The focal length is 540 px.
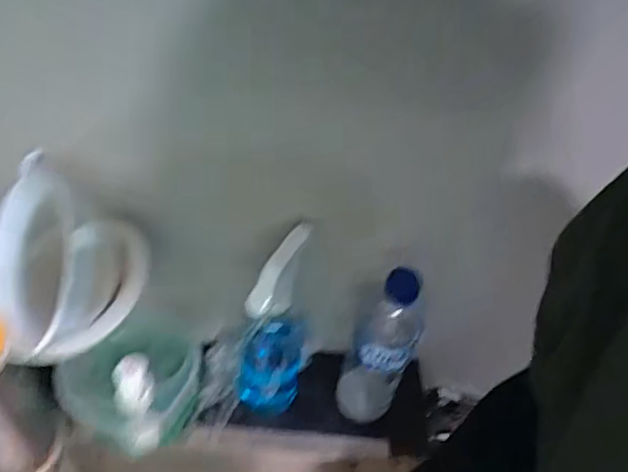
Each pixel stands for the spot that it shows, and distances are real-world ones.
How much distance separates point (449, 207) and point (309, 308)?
0.182m

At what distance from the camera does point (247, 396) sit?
0.628m

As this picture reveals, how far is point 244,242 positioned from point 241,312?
0.476ft

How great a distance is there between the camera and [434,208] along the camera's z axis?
1.707 feet

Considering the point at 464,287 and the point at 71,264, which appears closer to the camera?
the point at 71,264

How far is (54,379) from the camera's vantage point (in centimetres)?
54.0

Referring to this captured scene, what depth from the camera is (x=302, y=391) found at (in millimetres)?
722

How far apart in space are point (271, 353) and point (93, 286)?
245 millimetres

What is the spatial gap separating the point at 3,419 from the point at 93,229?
0.848 feet

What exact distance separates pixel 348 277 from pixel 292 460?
0.218m

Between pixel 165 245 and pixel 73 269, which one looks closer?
pixel 73 269

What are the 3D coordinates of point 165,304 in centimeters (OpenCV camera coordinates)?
(-17.2, 8.0, 62.4)

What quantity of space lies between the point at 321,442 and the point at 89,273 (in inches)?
13.36

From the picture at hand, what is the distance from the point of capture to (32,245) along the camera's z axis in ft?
1.606

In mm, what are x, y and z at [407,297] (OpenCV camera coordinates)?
(85, 56, 490)

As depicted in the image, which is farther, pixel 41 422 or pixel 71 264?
pixel 41 422

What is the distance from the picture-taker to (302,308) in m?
0.578

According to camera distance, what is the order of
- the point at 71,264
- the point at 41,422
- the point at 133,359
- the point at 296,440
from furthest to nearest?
the point at 296,440, the point at 41,422, the point at 133,359, the point at 71,264

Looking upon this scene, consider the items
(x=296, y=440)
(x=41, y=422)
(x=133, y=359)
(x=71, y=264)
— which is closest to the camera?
(x=71, y=264)

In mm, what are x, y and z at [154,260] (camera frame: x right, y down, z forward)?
(-174, 27, 586)

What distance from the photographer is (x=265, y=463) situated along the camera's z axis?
0.601 metres

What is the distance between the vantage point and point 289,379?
2.024 feet

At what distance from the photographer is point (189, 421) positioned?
0.610 meters
